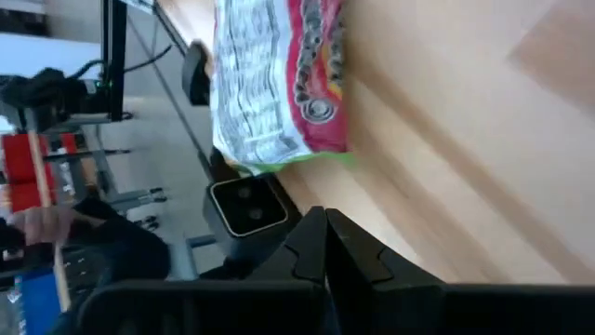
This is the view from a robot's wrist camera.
[INFO] distance from camera to point (371, 173) (centimeters): 16.3
[INFO] lens-to-point (560, 195) distance (centimeters): 10.4
[INFO] camera-to-point (30, 144) distance (centimeters): 271.6
[INFO] point (257, 21) distance from viewpoint (centimeters): 14.7
[INFO] range delta point (154, 159) minus point (329, 176) (centimeters): 271.0
[INFO] straight-line distance point (19, 267) to point (154, 159) (centimeters): 275.0
